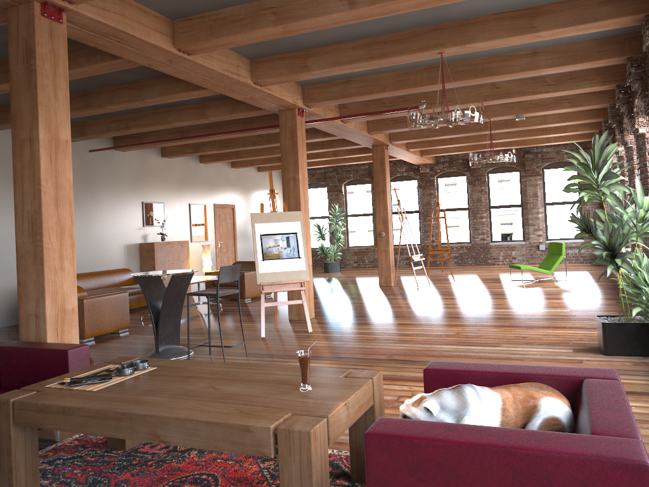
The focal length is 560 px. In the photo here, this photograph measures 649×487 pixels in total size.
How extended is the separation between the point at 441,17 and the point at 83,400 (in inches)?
189

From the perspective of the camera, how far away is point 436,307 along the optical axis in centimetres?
879

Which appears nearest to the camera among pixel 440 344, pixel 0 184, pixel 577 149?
pixel 440 344

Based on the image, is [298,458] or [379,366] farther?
[379,366]

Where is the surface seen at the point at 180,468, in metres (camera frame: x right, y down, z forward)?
(-0.79, 1.38, 3.09)

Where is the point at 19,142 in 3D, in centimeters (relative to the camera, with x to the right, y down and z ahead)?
(-226, -55, 417)

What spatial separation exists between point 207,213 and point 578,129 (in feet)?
29.2

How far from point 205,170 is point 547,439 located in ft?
43.3

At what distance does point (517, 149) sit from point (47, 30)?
1372 centimetres

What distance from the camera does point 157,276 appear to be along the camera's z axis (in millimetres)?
6419

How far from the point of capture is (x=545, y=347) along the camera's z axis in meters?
5.68

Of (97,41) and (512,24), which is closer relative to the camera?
(97,41)

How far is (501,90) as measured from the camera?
8459mm

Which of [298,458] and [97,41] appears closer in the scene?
[298,458]

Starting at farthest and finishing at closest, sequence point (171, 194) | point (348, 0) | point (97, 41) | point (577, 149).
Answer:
point (577, 149) → point (171, 194) → point (97, 41) → point (348, 0)

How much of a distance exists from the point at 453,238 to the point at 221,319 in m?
9.64

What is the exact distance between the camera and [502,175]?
16071 mm

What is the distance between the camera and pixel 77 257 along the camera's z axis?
1040 centimetres

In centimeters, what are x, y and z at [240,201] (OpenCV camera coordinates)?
(-236, -44, 1581)

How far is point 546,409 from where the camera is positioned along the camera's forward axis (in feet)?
7.30

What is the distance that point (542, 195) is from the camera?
51.0ft

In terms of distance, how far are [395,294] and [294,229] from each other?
12.7 ft

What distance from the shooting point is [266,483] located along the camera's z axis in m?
2.86
